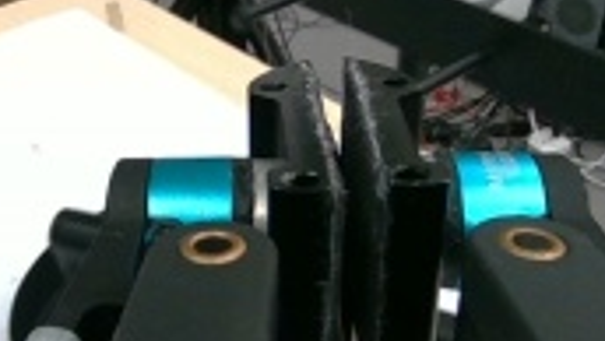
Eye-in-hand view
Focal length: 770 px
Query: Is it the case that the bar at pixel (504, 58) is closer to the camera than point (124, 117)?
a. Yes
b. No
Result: a
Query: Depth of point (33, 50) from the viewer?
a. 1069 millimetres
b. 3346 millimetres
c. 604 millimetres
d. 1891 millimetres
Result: c
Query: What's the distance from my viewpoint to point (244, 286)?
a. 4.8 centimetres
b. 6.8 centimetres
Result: b
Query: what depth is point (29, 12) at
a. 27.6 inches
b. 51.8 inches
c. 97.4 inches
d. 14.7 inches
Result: a
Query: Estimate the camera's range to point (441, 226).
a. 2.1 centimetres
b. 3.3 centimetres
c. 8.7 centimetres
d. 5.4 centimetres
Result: c
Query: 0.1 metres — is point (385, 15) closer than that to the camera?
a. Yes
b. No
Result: b
